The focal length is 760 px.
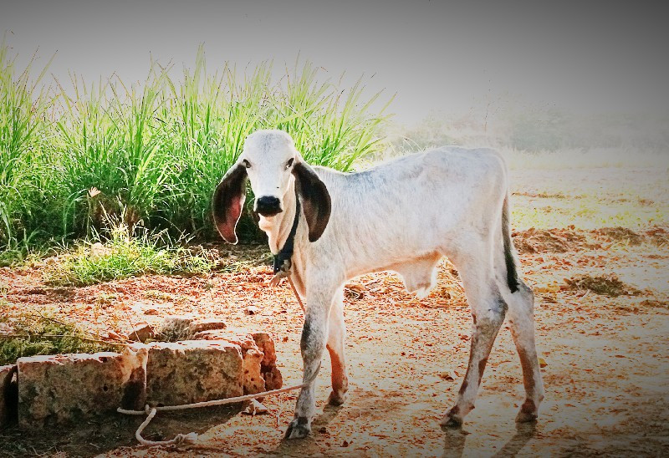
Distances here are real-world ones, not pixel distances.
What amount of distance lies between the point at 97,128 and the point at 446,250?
11.5ft

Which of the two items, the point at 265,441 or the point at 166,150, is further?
the point at 166,150

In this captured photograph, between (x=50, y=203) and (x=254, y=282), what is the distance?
163 cm

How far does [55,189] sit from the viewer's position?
516cm

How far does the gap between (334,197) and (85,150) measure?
3.10 meters

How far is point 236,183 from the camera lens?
242cm

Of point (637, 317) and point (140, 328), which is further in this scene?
point (637, 317)

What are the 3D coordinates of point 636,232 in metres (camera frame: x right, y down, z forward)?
(2.24, 0.03, 5.66)

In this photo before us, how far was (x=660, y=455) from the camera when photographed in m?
2.38

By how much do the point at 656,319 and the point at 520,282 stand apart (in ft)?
5.82

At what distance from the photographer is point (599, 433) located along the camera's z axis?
2496 millimetres

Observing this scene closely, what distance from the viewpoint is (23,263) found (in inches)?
185

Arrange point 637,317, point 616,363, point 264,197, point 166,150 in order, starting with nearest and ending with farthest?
point 264,197, point 616,363, point 637,317, point 166,150

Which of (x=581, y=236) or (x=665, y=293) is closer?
(x=665, y=293)

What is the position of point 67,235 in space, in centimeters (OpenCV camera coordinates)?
(-172, 4, 492)

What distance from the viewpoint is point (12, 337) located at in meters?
2.74

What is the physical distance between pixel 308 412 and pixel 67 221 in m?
3.19

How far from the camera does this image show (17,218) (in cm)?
505

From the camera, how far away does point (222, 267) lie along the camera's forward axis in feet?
15.6

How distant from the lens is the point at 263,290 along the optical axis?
442 cm

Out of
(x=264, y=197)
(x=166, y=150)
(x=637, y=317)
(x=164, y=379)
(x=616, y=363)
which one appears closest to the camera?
(x=264, y=197)

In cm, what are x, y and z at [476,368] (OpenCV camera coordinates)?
(45, 44, 243)

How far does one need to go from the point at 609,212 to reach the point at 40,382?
472cm
